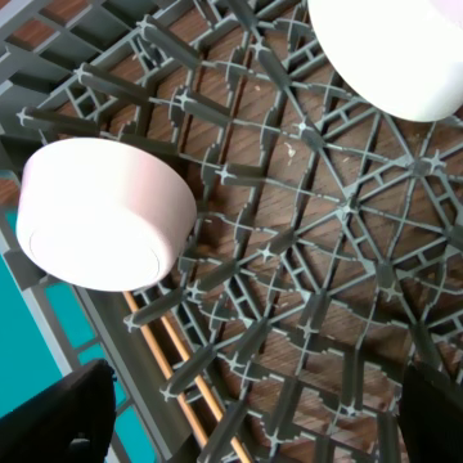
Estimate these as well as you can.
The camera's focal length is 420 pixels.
Which way should I jog the tool to line it up with the grey lattice dish rack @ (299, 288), left or right? Answer: Right, that's it.
Determine the left-right offset of the white bowl @ (107, 216) from the fingertips. (in centimetres) Answer: It's 8.7 centimetres to the left.
If the hand keeps moving straight where it points, how far until the fingertips are level with the white bowl @ (107, 216)? (in centimetres) Answer: 14.9 centimetres or so.
Along the approach vector, what's the offset from the TCP to the grey lattice dish rack? (in centimetres) Answer: About 20.5 centimetres along the axis.
